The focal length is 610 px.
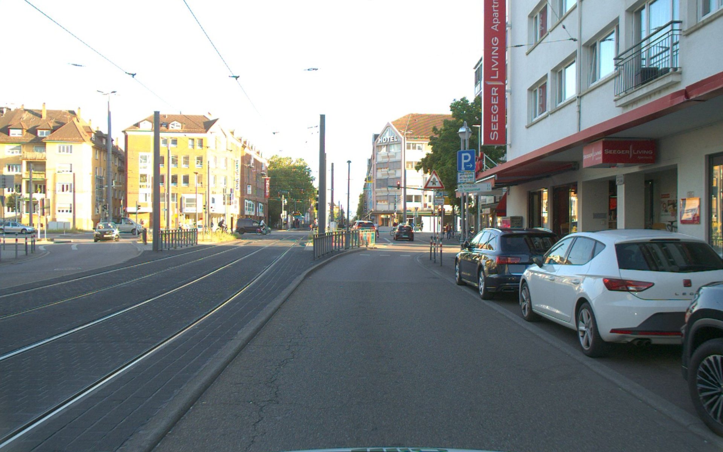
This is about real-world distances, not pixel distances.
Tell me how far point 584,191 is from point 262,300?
11450 millimetres

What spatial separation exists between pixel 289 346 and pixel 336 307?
11.6 feet

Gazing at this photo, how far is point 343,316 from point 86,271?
12.1 meters

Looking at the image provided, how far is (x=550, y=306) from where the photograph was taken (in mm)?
8668

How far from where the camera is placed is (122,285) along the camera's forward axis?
14237 mm

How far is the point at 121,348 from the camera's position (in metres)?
7.07

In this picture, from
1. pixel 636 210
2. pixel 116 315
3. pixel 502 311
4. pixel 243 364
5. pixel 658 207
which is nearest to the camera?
pixel 243 364

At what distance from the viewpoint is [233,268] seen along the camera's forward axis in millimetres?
19074

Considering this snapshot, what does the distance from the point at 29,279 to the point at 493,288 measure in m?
12.6

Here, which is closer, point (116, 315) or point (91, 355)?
point (91, 355)

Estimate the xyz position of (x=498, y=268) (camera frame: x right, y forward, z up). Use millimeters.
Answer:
(2597, 12086, -876)

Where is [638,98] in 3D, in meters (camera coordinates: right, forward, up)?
(6.63, 14.85, 2.88)

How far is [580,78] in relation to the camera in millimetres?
18805

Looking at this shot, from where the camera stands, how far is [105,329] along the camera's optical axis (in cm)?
840

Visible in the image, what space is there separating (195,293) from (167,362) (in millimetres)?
6486

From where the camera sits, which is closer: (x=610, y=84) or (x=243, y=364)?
(x=243, y=364)

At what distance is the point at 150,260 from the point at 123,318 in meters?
14.4

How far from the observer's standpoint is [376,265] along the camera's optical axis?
22.7 meters

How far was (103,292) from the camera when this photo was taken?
1263 cm

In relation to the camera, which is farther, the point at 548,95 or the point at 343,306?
the point at 548,95

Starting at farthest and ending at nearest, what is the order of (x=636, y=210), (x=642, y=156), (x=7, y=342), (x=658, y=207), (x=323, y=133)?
(x=323, y=133) → (x=658, y=207) → (x=636, y=210) → (x=642, y=156) → (x=7, y=342)

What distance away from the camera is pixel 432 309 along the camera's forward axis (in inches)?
440

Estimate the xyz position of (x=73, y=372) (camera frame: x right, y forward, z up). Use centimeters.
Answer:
(-288, 597, -140)
